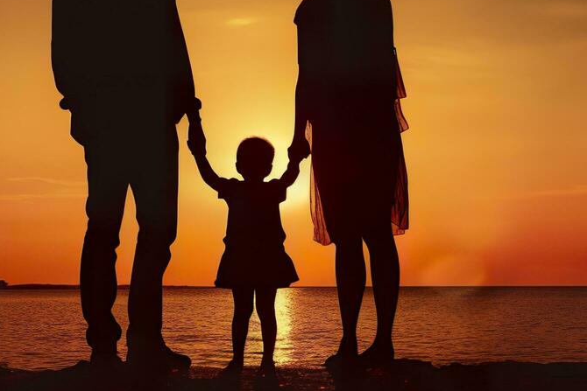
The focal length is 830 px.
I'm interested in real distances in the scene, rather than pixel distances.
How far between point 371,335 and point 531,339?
17.1 feet

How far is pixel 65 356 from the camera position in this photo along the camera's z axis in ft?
47.3

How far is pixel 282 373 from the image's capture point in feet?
19.1

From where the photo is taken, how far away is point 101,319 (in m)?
5.67

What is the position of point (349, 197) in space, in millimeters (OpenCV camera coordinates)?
(393, 7, 5961)

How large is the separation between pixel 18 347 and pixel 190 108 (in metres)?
12.7

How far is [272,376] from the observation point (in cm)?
564

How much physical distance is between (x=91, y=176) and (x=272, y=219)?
1592 millimetres

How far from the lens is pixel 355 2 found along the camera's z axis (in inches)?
238

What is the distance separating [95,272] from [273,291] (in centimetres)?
159

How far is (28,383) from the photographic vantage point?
513cm

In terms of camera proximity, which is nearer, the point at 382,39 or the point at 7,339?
the point at 382,39

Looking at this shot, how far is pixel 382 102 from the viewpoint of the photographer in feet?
20.1

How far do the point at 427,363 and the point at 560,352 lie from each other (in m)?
16.6

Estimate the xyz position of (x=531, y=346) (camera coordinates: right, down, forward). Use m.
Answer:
(6.71, 4.26, 24.11)

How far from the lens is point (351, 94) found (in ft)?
19.8

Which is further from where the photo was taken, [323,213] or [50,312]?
[50,312]

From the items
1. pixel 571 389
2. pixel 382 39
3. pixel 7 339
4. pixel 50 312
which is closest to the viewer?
pixel 571 389

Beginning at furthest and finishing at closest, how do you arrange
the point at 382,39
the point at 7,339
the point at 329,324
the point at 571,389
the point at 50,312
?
the point at 50,312 > the point at 329,324 > the point at 7,339 > the point at 382,39 > the point at 571,389

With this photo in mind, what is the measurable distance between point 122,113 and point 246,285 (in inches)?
67.5

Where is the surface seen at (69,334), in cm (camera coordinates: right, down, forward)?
(-617, 382, 2270)

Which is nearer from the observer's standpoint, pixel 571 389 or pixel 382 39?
pixel 571 389

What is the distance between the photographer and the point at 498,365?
627cm
